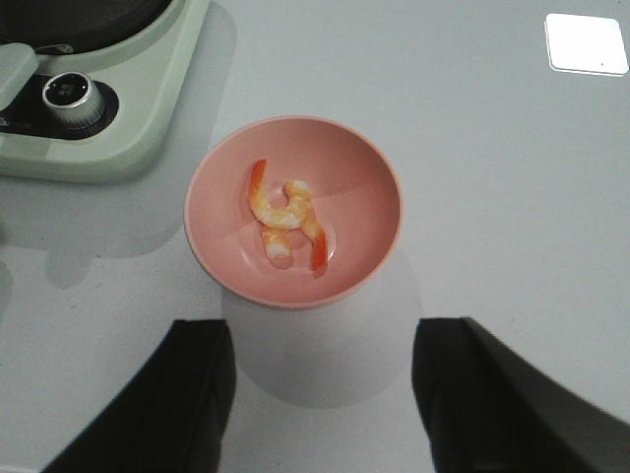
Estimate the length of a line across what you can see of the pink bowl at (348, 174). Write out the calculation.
Physical size ≈ 13.1 cm
Edges: (185, 212), (402, 212)
Size in the image = 402 - 185 = 217 px
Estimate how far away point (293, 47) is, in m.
0.442
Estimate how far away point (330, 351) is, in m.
0.317
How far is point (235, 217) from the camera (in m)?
0.336
